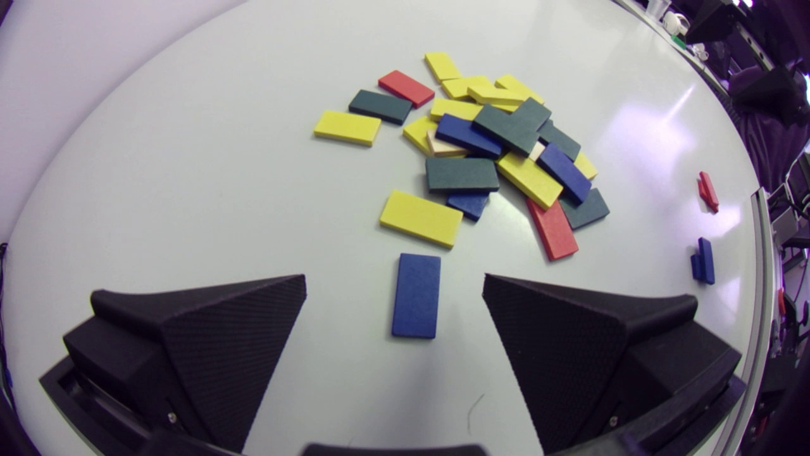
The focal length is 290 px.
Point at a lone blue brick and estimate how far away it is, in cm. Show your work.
Pixel: (416, 295)
Edges: (395, 294), (438, 298)
Apparent span = √((438 - 395)² + (298 - 294)²) = 43 px
True span ≈ 2.1 cm
Depth = focal length × true span / apparent span = 290 × 2.1 / 43 = 14.2 cm
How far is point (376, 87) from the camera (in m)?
0.212
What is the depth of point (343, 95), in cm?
20.7
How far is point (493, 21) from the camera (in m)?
0.286
